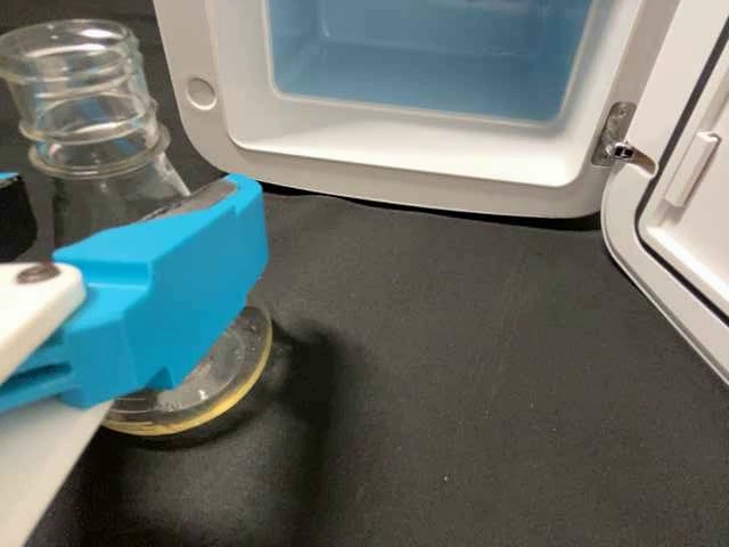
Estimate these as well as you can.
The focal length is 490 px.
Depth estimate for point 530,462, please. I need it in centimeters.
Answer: 19 cm
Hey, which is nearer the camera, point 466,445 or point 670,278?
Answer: point 466,445
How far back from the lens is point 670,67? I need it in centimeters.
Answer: 22 cm
